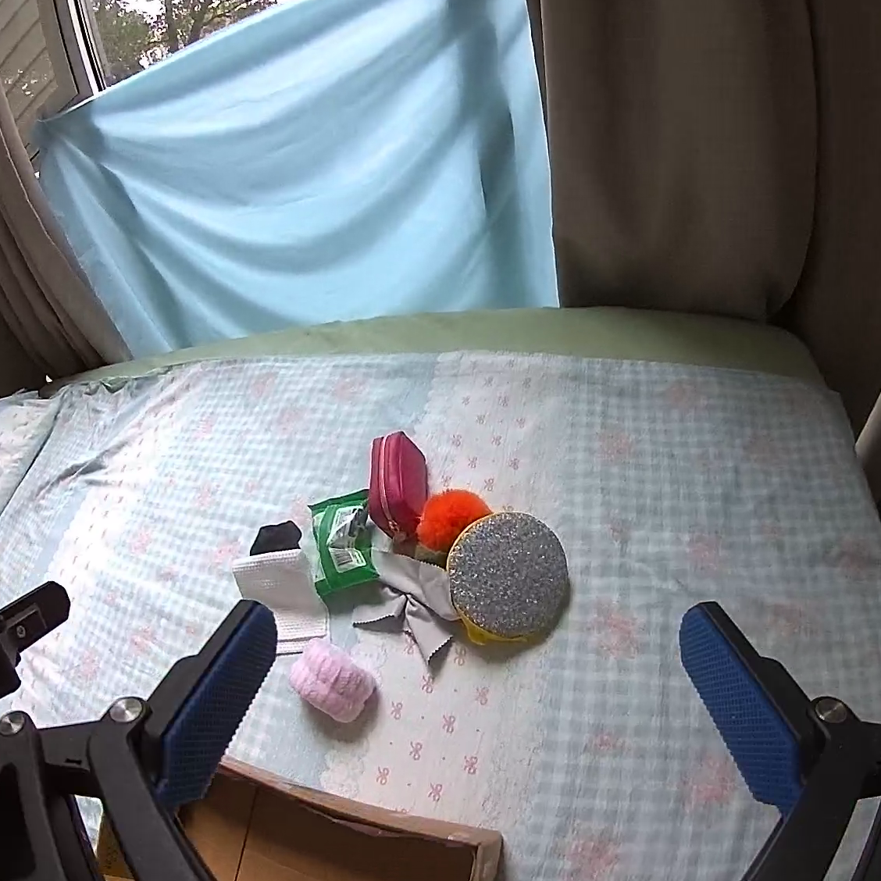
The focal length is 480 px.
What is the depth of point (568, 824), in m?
0.289
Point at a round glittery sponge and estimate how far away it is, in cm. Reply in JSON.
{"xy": [506, 565], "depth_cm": 39.4}
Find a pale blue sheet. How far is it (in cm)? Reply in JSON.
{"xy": [346, 153], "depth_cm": 72.8}
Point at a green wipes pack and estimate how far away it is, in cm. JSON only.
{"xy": [341, 520], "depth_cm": 46.6}
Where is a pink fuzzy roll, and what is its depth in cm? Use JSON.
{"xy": [324, 675], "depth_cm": 35.6}
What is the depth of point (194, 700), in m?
0.072
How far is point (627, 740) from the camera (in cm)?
32.3
